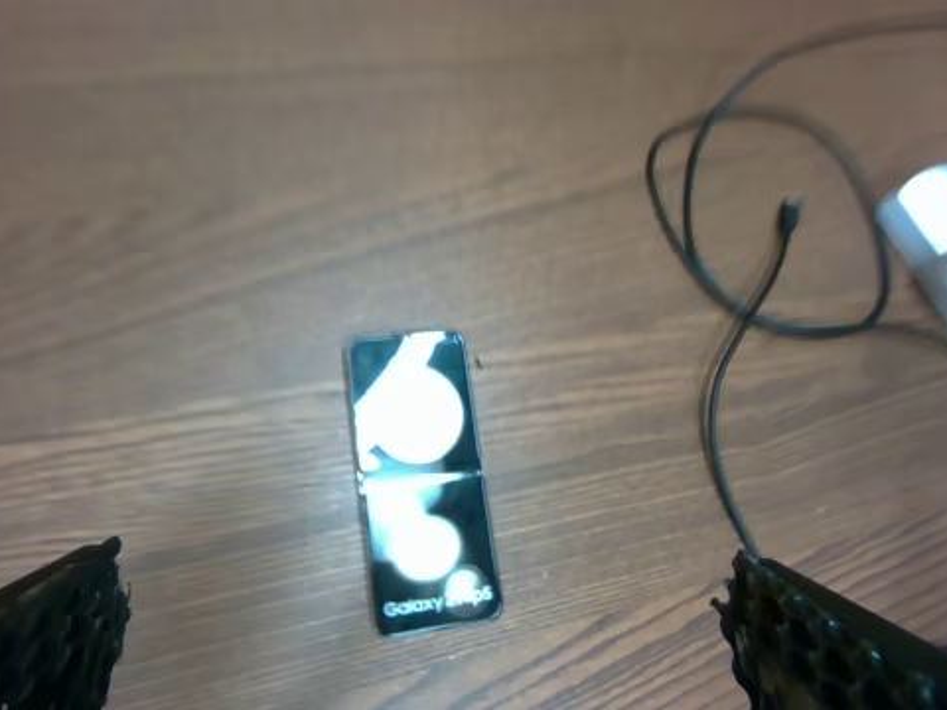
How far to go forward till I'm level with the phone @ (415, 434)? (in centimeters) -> Around 24.0 centimeters to go.
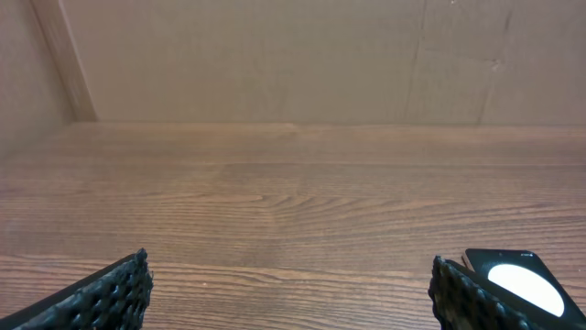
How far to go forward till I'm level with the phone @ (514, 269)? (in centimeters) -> Around 14.5 centimeters to go.
